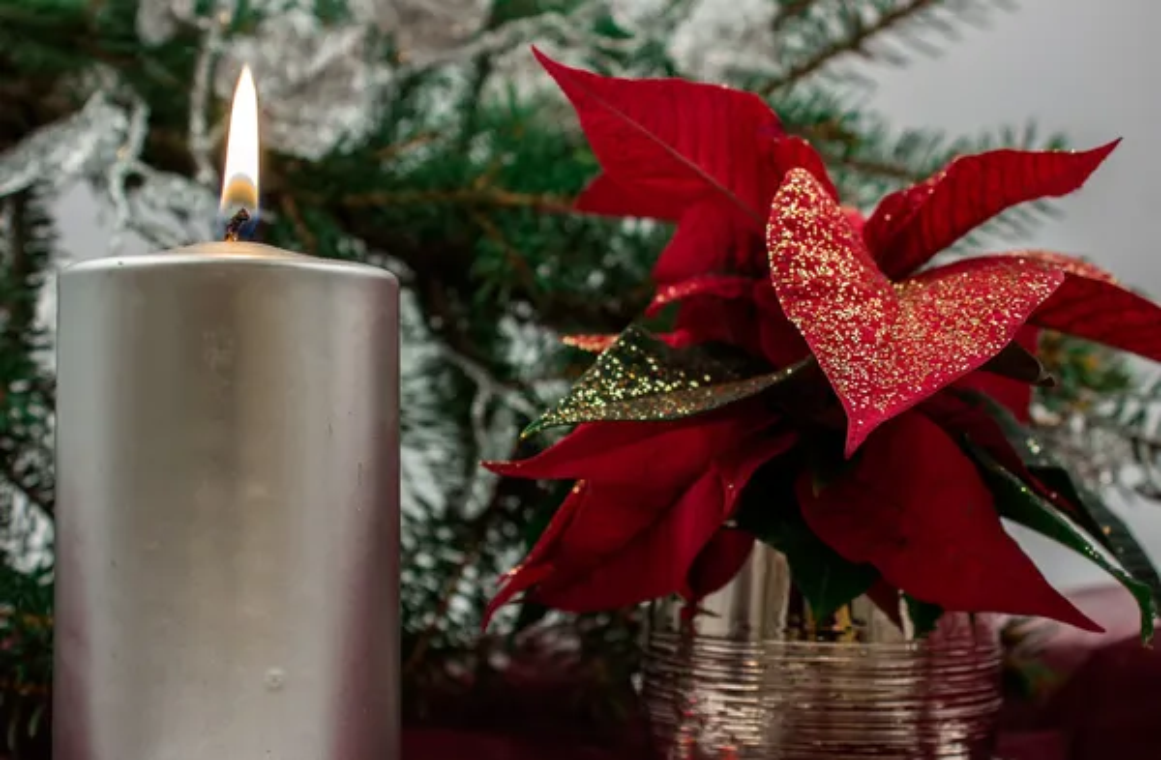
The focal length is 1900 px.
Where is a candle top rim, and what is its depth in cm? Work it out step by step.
Pixel: (225, 258)
Edge pixels: (62, 269), (391, 277)
Apparent size = √((391 − 62)² + (277 − 269)²) = 329 px
True size ≈ 6.4 cm
Distance from the camera = focal length × true size / apparent size = 1900 × 6.4 / 329 = 37.0 cm
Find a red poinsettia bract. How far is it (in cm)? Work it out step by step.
Pixel: (643, 509)
Edge pixels: (488, 610), (786, 432)
Apparent size = √((786 − 488)² + (610 − 432)²) = 347 px
True size ≈ 7.9 cm
Distance from the camera = focal length × true size / apparent size = 1900 × 7.9 / 347 = 43.3 cm
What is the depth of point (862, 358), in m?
0.357
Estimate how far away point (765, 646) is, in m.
0.421
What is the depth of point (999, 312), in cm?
37.1
